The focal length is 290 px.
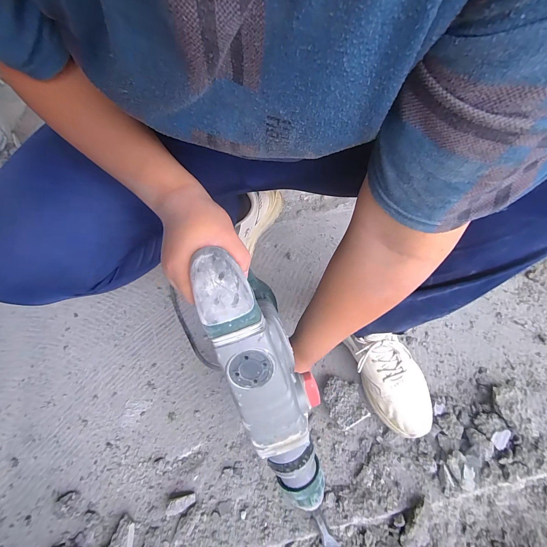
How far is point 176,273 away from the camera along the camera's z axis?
270 millimetres

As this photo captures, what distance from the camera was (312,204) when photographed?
87.9 centimetres

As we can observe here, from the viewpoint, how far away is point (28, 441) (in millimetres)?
529

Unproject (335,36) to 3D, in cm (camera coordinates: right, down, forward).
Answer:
(3.1, -11.9, 14.3)

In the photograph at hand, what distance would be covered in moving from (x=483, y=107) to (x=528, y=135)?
0.028 m

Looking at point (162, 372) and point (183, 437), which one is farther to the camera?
point (162, 372)

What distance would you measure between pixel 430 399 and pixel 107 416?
60.2 cm

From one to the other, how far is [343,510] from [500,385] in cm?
36.2

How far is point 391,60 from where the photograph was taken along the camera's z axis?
0.145m

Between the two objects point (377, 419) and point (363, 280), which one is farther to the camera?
point (377, 419)

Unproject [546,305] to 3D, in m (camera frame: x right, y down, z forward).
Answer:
(0.607, 0.071, 0.635)

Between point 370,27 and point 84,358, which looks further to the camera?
point 84,358

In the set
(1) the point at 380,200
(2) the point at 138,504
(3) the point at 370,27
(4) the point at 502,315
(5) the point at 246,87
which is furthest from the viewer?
(4) the point at 502,315

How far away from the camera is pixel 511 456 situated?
1.543ft

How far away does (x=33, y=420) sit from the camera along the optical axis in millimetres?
550

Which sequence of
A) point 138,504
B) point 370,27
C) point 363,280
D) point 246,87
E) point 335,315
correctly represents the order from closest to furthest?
point 370,27
point 246,87
point 363,280
point 335,315
point 138,504

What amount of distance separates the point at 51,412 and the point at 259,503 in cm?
43.2

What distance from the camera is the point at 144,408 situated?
553 millimetres

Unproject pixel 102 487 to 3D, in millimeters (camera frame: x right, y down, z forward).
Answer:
(-289, 362, 482)

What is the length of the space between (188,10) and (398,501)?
2.061 feet

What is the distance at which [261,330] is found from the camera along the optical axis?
281 mm

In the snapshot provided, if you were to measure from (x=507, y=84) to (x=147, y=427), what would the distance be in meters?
0.648

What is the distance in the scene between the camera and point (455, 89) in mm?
146
